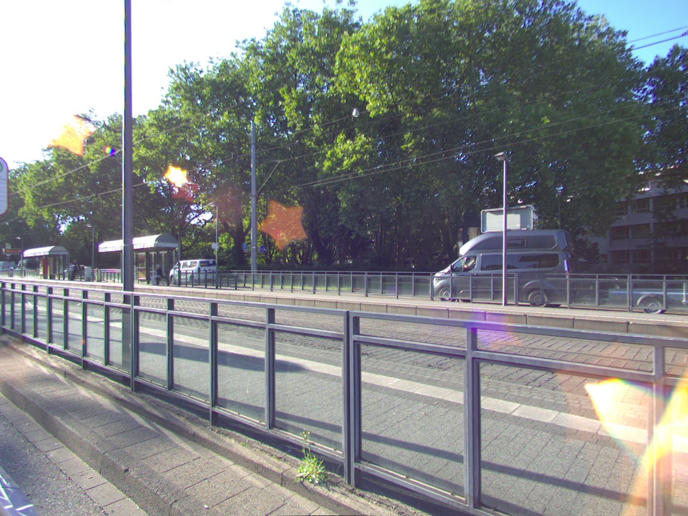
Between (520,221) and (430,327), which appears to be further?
(520,221)

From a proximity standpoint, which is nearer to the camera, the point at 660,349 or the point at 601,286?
the point at 660,349

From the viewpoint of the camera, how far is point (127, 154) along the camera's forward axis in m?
4.63

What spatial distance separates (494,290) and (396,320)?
5295mm

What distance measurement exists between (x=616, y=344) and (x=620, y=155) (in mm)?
17113

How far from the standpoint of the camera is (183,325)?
427 inches

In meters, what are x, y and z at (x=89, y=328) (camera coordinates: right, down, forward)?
(-5.07, 1.36, 8.38)

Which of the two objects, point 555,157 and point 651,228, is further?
point 651,228

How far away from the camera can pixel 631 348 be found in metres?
8.07

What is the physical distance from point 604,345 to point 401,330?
408 centimetres

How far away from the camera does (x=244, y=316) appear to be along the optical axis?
12920 millimetres

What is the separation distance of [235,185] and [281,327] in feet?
86.5

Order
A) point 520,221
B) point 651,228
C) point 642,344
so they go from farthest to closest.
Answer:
point 651,228 → point 520,221 → point 642,344

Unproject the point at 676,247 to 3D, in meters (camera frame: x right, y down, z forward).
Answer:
(36.46, -1.16, 48.35)

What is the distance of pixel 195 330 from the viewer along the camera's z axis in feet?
33.6

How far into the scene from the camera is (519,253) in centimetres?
1504

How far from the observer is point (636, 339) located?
8775 millimetres

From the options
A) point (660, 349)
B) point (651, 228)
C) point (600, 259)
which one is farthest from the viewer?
point (651, 228)

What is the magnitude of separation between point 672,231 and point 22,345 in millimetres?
60235

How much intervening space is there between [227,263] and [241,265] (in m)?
4.14

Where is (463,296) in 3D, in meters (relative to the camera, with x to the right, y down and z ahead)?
(4.42, 1.41, 16.15)

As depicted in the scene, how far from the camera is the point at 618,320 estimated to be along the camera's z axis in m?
9.30

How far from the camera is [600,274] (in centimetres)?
1386
